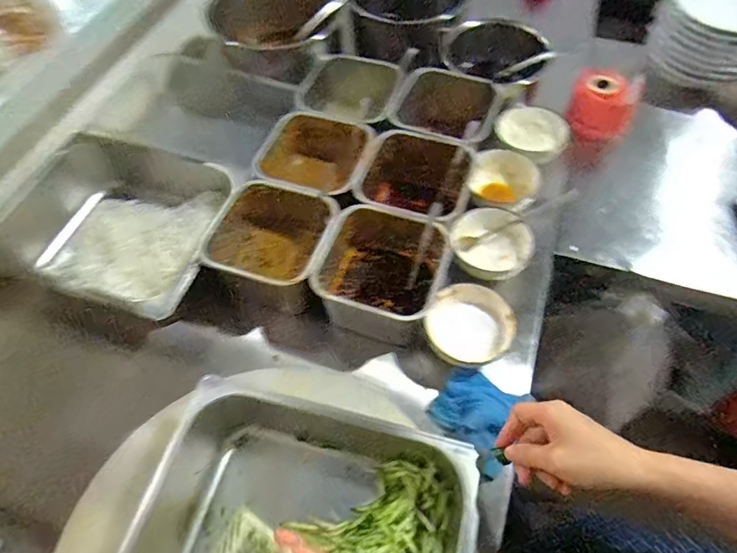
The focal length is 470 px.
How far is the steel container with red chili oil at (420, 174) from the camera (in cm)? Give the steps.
Endpoints: (362, 172), (468, 198)
Real span ≈ 16.9 cm
Apparent span = sqrt((468 - 362)^2 + (198 - 172)^2) = 109 px
Distance = focal length * real span / apparent span = 470 * 16.9 / 109 = 72.9 cm
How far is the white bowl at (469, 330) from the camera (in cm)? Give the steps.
Endpoints: (422, 323), (516, 323)
Real span ≈ 12.8 cm
Apparent span = 516 - 422 = 94 px
Distance = focal length * real span / apparent span = 470 * 12.8 / 94 = 64.0 cm
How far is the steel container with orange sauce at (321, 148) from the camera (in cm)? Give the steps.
Endpoints: (266, 140), (364, 165)
Real span ≈ 16.4 cm
Apparent span = sqrt((364 - 266)^2 + (165 - 140)^2) = 101 px
Distance = focal length * real span / apparent span = 470 * 16.4 / 101 = 76.3 cm
